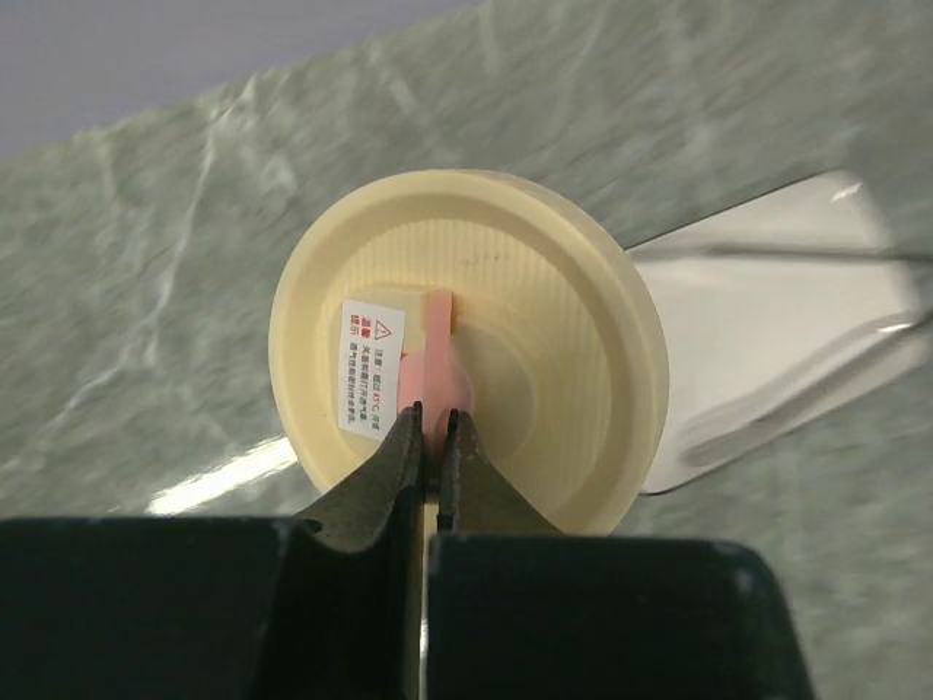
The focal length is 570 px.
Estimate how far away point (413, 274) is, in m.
0.151
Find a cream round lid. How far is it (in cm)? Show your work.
Location: (556, 327)
Opposite edges: (273, 309), (666, 374)
Size in pixels = √((666 - 273)² + (374 - 309)²) = 398 px
Actual size ≈ 10.6 cm
Depth = focal length × actual size / size in pixels = 570 × 10.6 / 398 = 15.2 cm
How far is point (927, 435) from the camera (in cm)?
42.2
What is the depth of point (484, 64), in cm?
40.9
